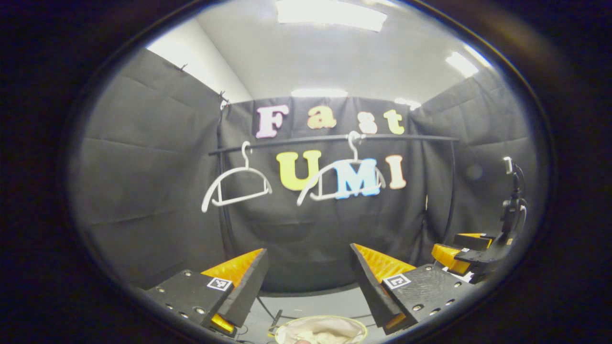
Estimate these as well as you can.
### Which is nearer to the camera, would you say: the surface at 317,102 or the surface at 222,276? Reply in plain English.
The surface at 222,276, I think.

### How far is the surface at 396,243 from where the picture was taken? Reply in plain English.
23.9 inches from the camera.

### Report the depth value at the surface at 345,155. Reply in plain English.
Approximately 24.5 inches.

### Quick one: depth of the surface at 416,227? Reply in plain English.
Looks like 24.0 inches.

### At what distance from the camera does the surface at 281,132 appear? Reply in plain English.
That's 25.3 inches.

